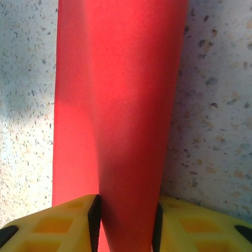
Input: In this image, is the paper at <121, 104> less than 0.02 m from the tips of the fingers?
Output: no
